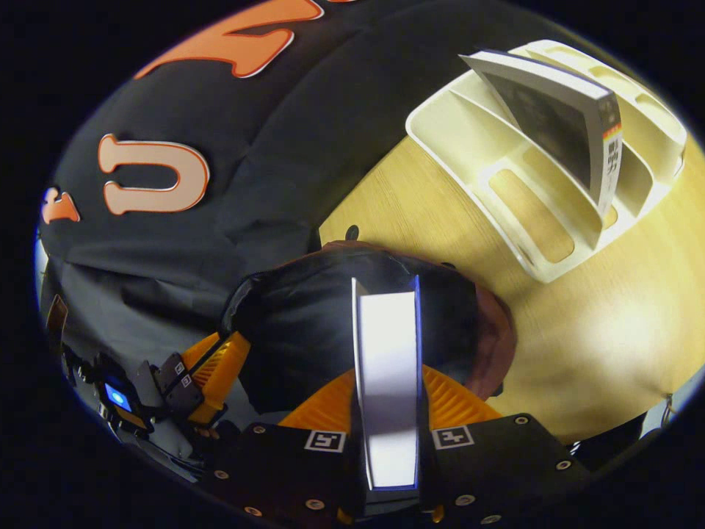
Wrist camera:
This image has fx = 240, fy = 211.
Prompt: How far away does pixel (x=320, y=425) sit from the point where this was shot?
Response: 7.8 cm

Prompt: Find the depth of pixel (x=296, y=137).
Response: 39.1 cm

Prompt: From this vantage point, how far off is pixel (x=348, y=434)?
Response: 6.8 cm

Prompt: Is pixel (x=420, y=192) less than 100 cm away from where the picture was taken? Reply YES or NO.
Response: YES

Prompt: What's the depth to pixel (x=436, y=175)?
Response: 41.3 cm

